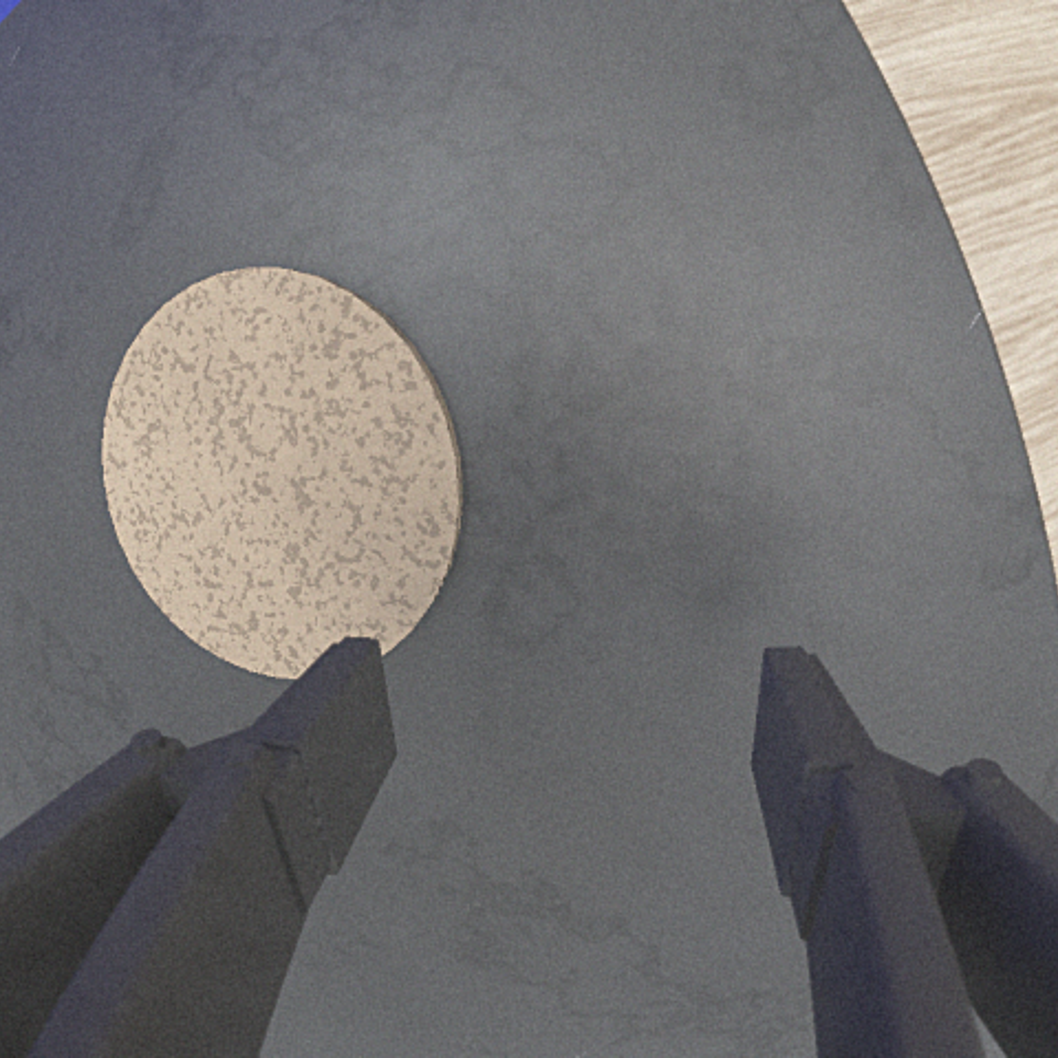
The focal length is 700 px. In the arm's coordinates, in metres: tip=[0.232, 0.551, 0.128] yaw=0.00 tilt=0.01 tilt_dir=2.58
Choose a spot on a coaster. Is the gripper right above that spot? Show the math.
Coaster: at (281, 468)
Where the gripper would land: (587, 606)
Gap right in the image ≈ -0.068 m
Gap up in the image ≈ 0.032 m
Image right, in the arm's axes = (cos(yaw), sin(yaw)) = (cos(0.00), sin(0.00)) = (1.000, 0.000)
Image up, in the arm's axes = (-sin(yaw), cos(yaw)) = (0.000, 1.000)
Move = gap right × image right + gap up × image up = -0.068 × (1.000, 0.000) + 0.032 × (0.000, 1.000) = (-0.068, 0.032) m
New position = tip + move = (0.232, 0.551) + (-0.068, 0.032) = (0.164, 0.583) m
Length of the move = √((-0.068)² + 0.032²) = 0.075 m
Lined up (within 0.02 m)? 0.075 ≥ 0.02, so no
